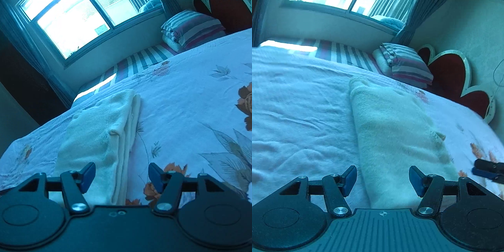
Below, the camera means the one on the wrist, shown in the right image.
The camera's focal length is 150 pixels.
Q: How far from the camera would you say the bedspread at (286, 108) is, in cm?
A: About 22.5cm from the camera.
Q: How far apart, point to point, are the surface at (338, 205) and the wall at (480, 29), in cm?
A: That's roughly 197.8cm.
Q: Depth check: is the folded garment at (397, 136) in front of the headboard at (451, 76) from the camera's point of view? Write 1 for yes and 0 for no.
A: 1
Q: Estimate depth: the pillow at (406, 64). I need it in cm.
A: Close to 134.3cm.
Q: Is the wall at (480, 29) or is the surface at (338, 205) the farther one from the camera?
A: The wall at (480, 29) is farther.
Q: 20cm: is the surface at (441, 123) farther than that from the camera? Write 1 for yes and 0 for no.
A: 1
